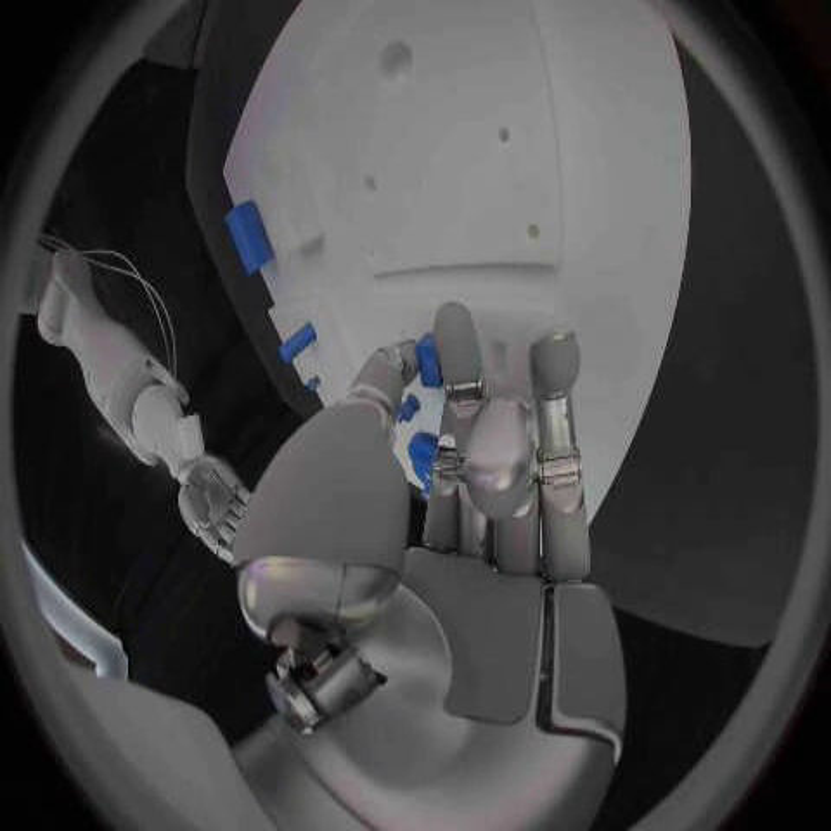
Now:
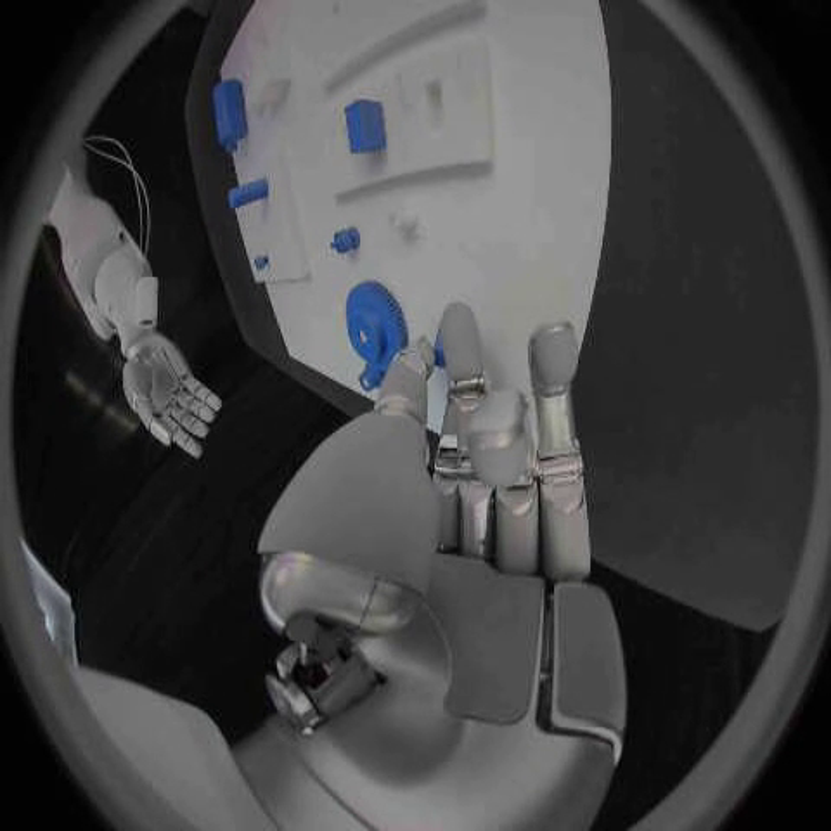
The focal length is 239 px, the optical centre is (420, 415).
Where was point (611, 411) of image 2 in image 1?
[622, 530]
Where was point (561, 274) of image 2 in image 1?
[592, 469]
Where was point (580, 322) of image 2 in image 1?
[602, 494]
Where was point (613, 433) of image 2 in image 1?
[623, 541]
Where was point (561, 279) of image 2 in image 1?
[591, 471]
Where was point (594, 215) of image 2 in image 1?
[621, 440]
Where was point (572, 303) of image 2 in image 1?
[597, 484]
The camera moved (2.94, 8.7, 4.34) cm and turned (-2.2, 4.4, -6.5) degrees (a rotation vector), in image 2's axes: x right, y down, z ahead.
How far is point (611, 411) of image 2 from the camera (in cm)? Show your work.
In image 1: (622, 530)
Lens distortion: too large to triangulate
Depth ≈ 11.2 cm
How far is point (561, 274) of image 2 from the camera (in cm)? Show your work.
In image 1: (592, 469)
Lens distortion: too large to triangulate
Depth ≈ 9.3 cm
